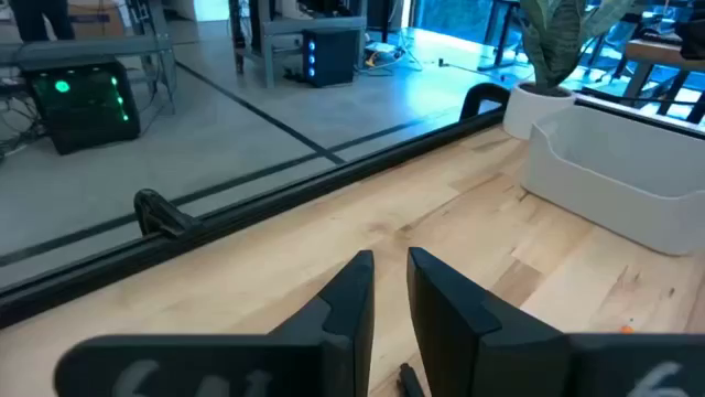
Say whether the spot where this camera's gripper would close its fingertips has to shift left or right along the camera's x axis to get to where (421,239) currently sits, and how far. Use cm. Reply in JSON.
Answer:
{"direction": "right", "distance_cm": 5.4}

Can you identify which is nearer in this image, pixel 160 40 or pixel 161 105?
pixel 160 40

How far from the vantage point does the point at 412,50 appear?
15.071ft

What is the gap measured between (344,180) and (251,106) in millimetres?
2693

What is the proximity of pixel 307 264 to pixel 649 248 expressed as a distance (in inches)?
13.67

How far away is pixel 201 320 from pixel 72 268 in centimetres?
11.6

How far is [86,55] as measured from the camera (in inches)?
84.16

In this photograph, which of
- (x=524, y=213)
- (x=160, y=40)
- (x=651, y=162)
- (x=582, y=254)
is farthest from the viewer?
(x=160, y=40)

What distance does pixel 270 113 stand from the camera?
2.791 meters

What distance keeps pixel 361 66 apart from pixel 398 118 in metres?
1.371

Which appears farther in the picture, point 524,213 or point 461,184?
point 461,184

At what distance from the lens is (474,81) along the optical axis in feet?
12.678

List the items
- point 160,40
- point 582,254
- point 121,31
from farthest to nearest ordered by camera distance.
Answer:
point 121,31, point 160,40, point 582,254

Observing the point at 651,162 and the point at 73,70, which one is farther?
the point at 73,70

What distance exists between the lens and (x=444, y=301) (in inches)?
2.86

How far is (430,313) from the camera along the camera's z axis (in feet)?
0.272

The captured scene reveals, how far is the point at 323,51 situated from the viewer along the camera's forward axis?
10.633ft

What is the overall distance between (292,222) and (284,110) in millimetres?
2651

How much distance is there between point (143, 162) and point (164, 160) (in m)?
0.113

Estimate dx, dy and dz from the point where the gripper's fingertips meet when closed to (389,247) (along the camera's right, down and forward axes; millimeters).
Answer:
(22, 24, 231)

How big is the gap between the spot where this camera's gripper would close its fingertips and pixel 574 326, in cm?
24.4

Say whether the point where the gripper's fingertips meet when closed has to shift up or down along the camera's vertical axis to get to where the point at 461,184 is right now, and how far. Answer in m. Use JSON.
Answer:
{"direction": "up", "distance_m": 0.041}

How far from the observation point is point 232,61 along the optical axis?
12.944 feet

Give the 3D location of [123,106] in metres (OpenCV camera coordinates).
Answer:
(-1.462, -0.603, 2.227)

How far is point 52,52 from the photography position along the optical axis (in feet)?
6.722

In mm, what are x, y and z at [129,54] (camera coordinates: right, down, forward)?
(-1517, -987, 2365)

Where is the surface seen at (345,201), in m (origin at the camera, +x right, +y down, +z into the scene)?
(-0.012, -0.001, 0.400)
